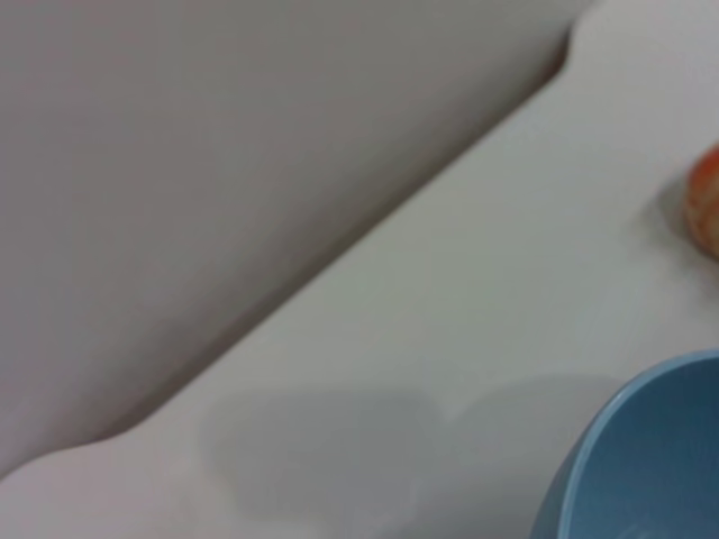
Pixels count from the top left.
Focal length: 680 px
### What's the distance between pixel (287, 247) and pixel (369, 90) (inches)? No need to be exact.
4 inches

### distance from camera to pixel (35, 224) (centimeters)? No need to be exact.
24 centimeters

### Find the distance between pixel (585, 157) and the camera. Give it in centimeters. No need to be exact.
38 centimeters

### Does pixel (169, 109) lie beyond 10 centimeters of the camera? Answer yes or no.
yes

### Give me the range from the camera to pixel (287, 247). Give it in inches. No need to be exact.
15 inches

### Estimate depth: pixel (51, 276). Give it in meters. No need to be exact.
0.26 meters

